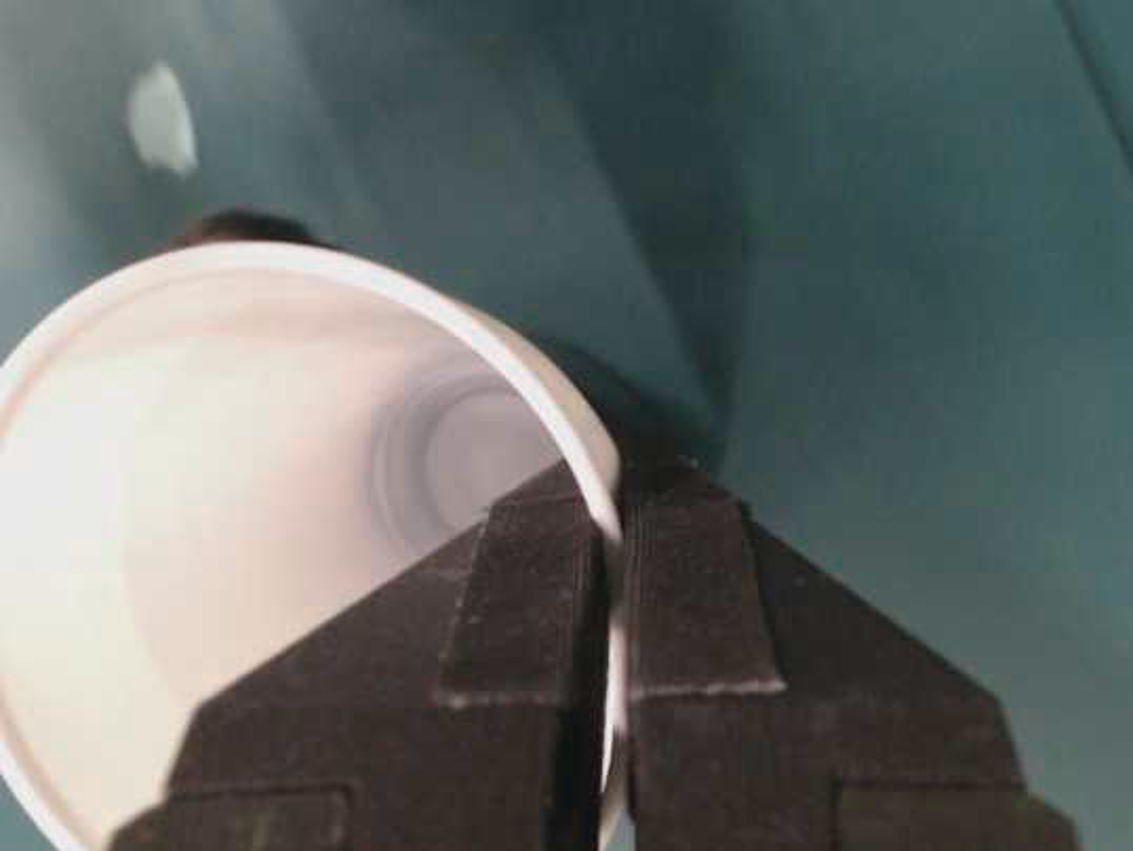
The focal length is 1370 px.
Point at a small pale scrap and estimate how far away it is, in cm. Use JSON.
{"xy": [156, 104], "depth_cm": 23.1}
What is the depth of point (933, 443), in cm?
23.9
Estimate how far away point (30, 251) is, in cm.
23.9
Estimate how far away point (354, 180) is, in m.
0.232
